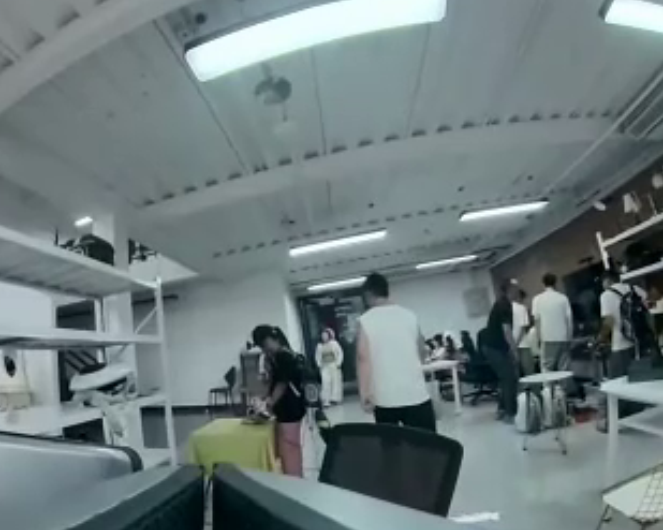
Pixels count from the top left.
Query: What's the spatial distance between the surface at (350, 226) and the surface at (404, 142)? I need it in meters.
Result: around 2.03m
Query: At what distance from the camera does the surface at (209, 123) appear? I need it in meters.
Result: around 2.20m
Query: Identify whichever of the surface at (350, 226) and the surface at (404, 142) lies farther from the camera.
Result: the surface at (350, 226)
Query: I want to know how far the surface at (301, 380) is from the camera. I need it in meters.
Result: around 2.57m
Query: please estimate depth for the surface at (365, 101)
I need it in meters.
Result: around 2.46m
